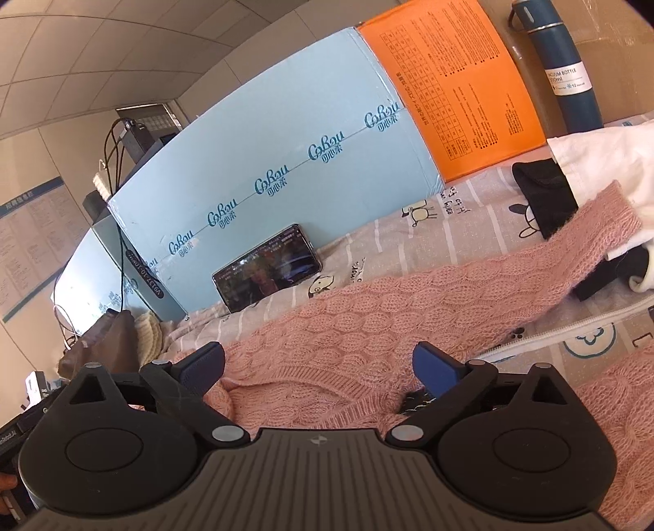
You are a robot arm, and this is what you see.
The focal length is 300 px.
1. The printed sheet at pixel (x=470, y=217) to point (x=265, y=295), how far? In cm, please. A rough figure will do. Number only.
29
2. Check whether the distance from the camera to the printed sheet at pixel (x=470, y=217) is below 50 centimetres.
yep
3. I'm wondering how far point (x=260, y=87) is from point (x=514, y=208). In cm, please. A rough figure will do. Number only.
33
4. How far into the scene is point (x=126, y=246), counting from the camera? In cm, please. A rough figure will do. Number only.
50
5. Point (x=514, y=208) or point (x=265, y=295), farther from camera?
point (x=265, y=295)
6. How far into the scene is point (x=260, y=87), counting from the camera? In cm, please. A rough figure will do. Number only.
34
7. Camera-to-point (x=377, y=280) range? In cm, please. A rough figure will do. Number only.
26
